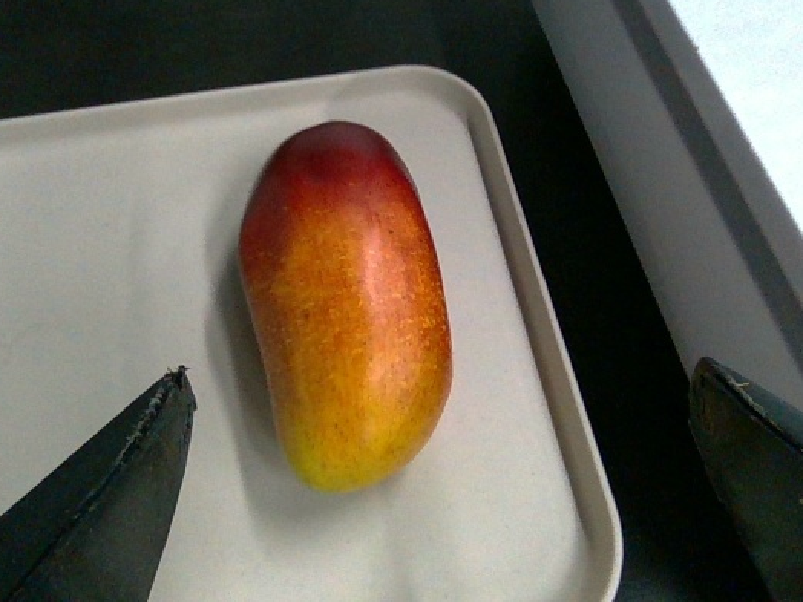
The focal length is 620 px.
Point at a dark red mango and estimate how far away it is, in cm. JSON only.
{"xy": [347, 304], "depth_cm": 16.5}
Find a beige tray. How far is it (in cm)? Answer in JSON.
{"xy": [65, 265], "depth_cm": 23.3}
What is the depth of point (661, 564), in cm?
18.2
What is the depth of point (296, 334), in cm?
16.6
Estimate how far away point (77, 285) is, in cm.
22.9
